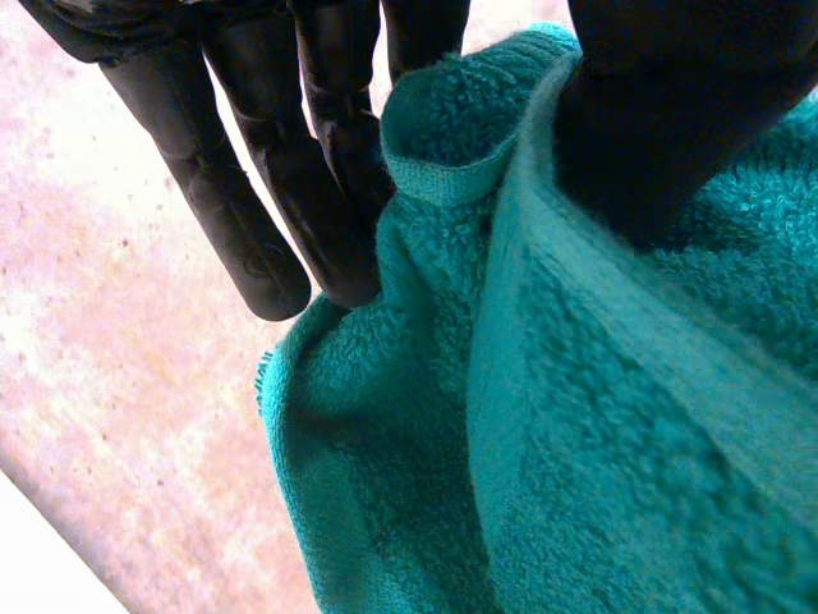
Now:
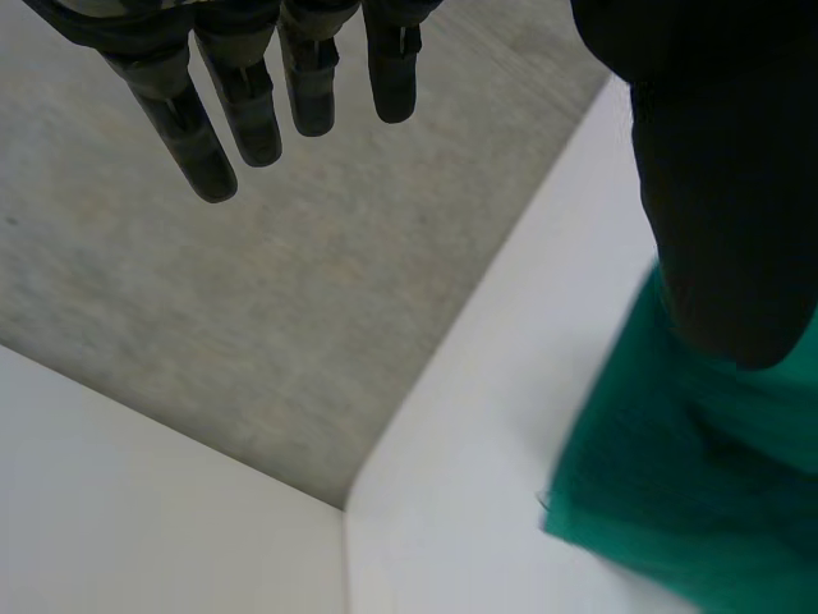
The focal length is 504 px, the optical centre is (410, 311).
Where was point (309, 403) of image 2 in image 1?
out of view
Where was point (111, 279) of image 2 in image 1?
[216, 549]
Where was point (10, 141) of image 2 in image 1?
[185, 423]
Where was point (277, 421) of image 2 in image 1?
out of view
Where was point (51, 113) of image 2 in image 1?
[222, 409]
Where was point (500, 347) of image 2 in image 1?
out of view
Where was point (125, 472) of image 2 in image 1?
out of view
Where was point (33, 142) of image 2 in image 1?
[201, 428]
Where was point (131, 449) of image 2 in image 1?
out of view
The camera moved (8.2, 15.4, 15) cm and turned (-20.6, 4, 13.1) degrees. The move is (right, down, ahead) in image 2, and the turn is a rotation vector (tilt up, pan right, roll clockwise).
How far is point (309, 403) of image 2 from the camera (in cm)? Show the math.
Same point in image 1: out of view, so can't triangulate
Depth ~ 60.8 cm
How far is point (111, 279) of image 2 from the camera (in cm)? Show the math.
Same point in image 1: (216, 549)
Lens distortion: small
With the camera's turn undone = (216, 549) rotated by (20.6, -4, -13.1) degrees = (233, 394)
Shift in x = 233 - 111 = 122 px
Pixels from centre = 233 - 410 = -177 px
Depth = (focal length * move right - pixels from centre * move ahead) / shift = (504 * 8.2 - (-177) * 15) / 122 = (4132.8 - (-2655)) / 122 = 6787.8 / 122 = 55.6 cm
